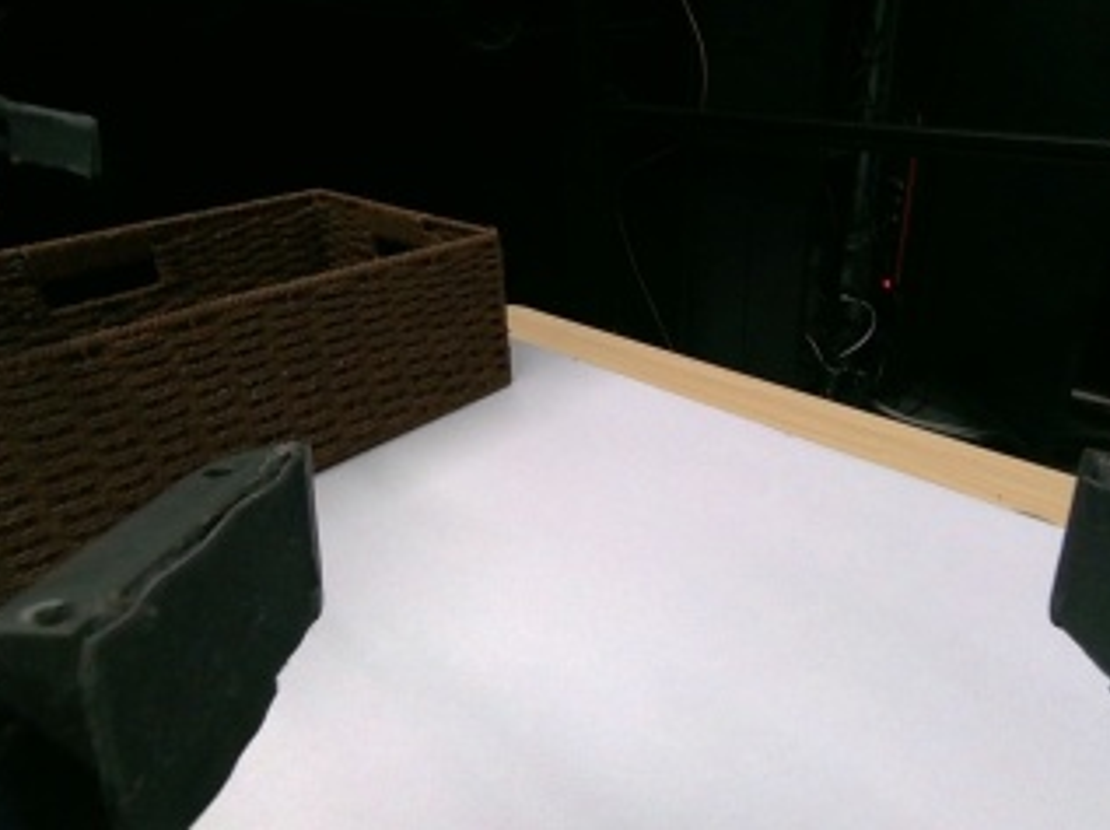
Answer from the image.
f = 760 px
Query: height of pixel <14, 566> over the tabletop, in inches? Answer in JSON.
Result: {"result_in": 0.9}
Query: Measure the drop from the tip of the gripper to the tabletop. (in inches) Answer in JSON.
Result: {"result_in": 7.8}
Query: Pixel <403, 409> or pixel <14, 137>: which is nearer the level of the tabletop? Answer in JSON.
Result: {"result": "pixel <403, 409>"}
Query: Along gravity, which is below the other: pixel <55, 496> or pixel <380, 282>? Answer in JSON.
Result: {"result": "pixel <55, 496>"}
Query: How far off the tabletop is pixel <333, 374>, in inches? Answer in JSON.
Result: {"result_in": 2.5}
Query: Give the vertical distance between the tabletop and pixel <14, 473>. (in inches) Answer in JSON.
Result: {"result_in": 2.8}
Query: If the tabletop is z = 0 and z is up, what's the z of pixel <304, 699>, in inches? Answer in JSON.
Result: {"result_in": 0.0}
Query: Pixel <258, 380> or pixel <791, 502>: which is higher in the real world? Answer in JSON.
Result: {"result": "pixel <258, 380>"}
